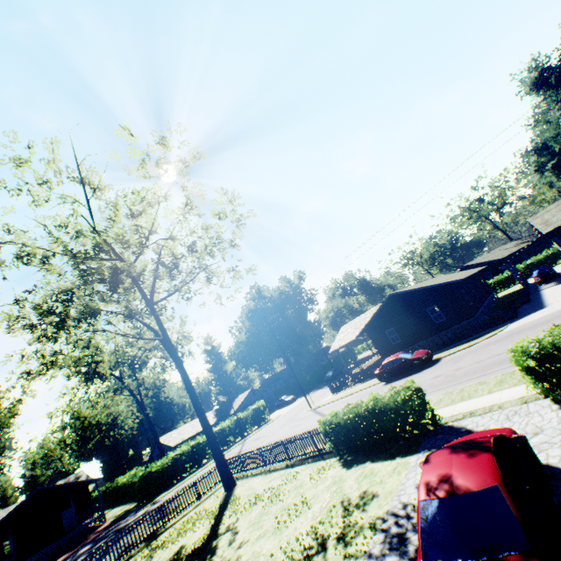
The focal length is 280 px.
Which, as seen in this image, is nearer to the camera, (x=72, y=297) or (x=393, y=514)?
(x=393, y=514)

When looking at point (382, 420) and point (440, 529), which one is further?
point (382, 420)

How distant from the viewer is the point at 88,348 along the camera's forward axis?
40469mm

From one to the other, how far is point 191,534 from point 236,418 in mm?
28182

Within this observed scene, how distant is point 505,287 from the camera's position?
148 feet

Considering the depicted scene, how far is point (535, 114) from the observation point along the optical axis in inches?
1934

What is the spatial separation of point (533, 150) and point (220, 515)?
206 ft

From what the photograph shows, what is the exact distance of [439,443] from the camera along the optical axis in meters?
9.62

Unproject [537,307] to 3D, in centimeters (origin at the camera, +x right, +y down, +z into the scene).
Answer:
(1949, 203, 2125)

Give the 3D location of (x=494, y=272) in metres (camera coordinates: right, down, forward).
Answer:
(37.70, -1.46, 49.34)

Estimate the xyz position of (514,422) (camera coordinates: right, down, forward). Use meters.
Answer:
(7.08, 4.27, 8.47)

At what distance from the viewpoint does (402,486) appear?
8.31m

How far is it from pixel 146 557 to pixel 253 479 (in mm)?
6213

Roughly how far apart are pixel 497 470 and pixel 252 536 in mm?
9768

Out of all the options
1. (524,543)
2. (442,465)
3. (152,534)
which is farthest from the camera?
(152,534)

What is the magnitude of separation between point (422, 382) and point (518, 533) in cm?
1598

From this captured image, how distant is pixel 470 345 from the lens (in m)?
20.6

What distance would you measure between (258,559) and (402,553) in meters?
5.07

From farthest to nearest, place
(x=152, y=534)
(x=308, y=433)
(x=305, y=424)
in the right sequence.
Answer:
(x=305, y=424) → (x=152, y=534) → (x=308, y=433)

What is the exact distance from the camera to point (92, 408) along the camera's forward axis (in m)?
49.5

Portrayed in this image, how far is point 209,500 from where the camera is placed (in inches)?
707

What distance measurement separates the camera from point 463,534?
392 cm

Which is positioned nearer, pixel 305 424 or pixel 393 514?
pixel 393 514
